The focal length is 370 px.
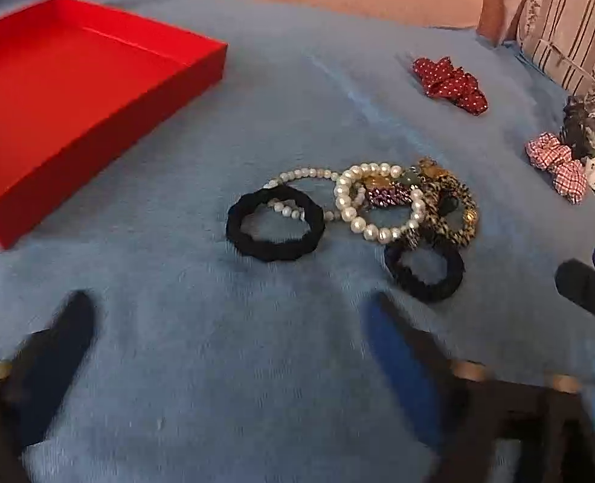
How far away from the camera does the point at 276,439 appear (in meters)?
0.142

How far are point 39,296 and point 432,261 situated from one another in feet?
0.734

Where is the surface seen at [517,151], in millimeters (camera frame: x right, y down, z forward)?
(261, -93, 370)

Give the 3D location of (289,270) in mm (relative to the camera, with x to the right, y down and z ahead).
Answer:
(-4, 16, 198)

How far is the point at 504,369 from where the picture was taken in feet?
0.627

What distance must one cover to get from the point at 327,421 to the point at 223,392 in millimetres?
47

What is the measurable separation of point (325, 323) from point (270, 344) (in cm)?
3.0

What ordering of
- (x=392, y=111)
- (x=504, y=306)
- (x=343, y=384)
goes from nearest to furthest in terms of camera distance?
(x=343, y=384) → (x=504, y=306) → (x=392, y=111)

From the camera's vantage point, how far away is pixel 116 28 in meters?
0.293

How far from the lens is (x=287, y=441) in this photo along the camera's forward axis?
0.143 m

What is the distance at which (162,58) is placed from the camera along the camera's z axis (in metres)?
0.294

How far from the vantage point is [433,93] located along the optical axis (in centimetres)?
37.5

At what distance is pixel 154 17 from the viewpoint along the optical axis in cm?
35.8

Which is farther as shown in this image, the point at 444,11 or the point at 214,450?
the point at 444,11

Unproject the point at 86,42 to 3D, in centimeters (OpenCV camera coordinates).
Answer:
(-20.5, -19.6, 28.5)

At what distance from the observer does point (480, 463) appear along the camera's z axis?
2.12 inches

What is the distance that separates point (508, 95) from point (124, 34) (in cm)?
52.8

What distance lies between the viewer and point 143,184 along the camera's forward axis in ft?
0.678

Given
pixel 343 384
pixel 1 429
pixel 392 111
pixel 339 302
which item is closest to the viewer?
pixel 1 429

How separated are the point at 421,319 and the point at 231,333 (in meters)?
0.103

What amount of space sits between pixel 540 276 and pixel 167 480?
0.281 meters

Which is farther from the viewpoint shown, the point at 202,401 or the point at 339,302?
the point at 339,302

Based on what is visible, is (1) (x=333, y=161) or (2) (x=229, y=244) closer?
(2) (x=229, y=244)
